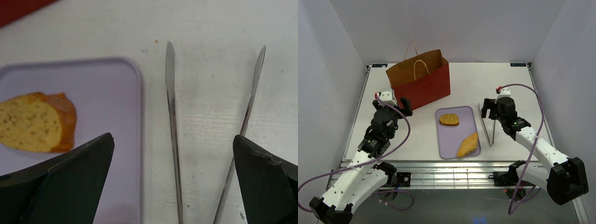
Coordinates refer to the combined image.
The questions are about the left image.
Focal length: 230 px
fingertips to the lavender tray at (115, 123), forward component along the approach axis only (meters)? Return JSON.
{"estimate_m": 0.090}

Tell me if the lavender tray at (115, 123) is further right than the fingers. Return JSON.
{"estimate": false}

